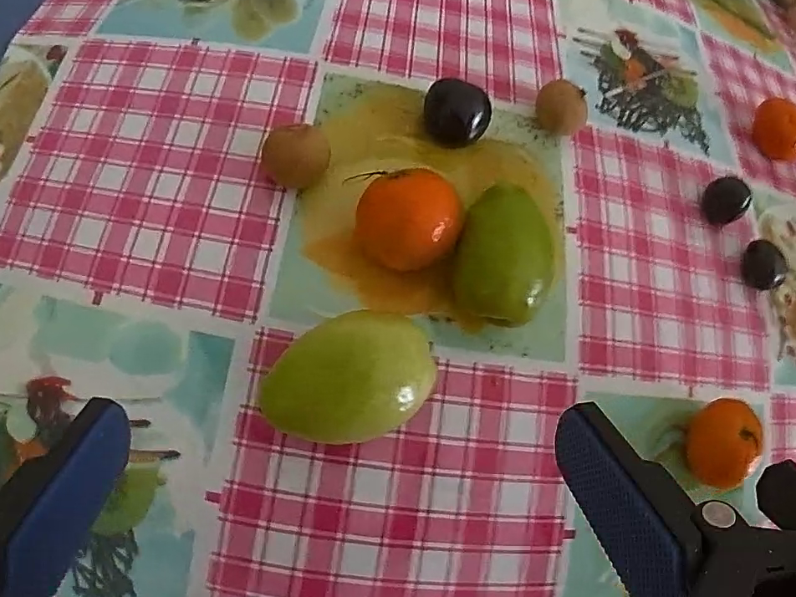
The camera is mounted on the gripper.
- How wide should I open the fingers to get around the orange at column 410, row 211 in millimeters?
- 36 mm
